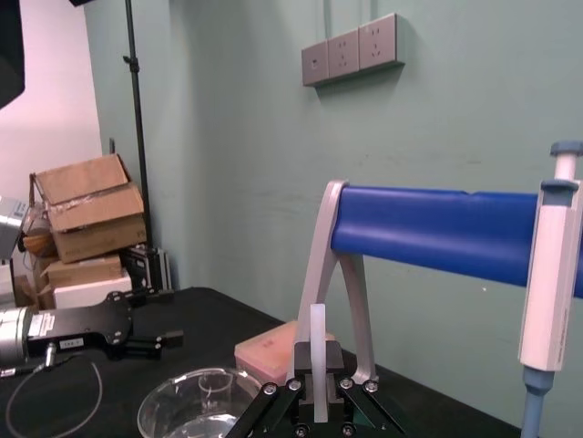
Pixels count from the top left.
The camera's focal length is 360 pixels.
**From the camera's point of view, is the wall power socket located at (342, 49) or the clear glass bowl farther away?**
wall power socket

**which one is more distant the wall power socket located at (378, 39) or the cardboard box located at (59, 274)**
cardboard box

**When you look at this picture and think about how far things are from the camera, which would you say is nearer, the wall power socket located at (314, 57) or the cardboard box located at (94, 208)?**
wall power socket

